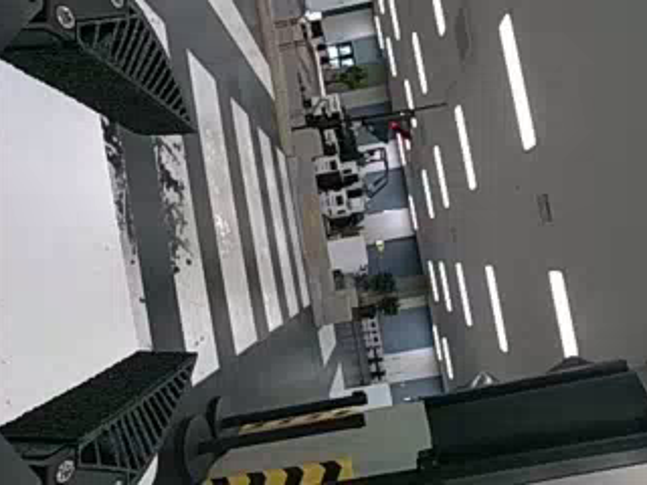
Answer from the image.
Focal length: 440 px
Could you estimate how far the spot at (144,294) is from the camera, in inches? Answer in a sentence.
The z-distance from the camera to the spot at (144,294) is 82.8 in.
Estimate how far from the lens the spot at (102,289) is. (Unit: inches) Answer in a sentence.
The camera sees the spot at (102,289) at a depth of 22.3 in.
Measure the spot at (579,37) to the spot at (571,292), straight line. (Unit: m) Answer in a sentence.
The segment joining the spot at (579,37) and the spot at (571,292) has a length of 2.042 m.
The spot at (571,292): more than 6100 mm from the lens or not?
nope
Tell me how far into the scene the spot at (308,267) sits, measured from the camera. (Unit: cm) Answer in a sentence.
The camera sees the spot at (308,267) at a depth of 681.4 cm.
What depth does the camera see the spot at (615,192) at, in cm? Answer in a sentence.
The depth of the spot at (615,192) is 275.5 cm.
